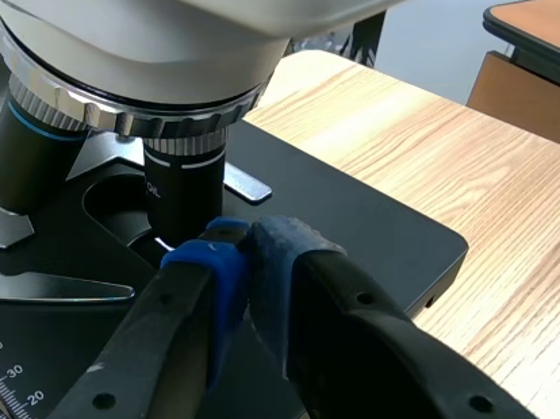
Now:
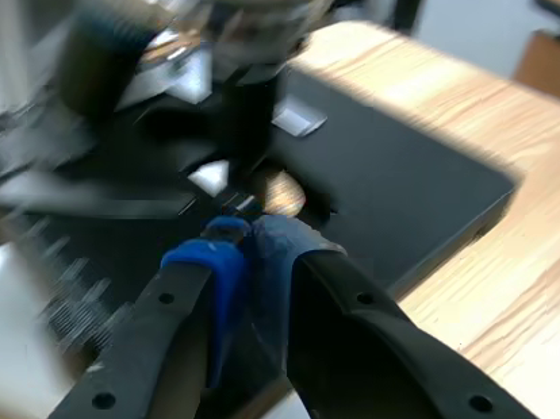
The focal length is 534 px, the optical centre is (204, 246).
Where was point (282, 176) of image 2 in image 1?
hidden
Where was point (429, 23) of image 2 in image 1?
[389, 46]
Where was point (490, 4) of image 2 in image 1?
[445, 27]
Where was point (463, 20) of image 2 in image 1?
[421, 43]
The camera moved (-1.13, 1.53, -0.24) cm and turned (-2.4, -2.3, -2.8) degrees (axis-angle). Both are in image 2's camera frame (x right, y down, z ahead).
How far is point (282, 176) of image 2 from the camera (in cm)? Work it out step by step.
In image 1: hidden, so can't triangulate
Depth ≈ 17.1 cm
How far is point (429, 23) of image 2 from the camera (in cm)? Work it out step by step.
In image 1: (389, 46)
Lens distortion: small
Without the rotation = (389, 46) rotated by (2.4, 2.3, 2.8) degrees = (427, 27)
Shift in y = 27 - 23 = 4 px, too small to triangulate
Depth ≈ 152.4 cm
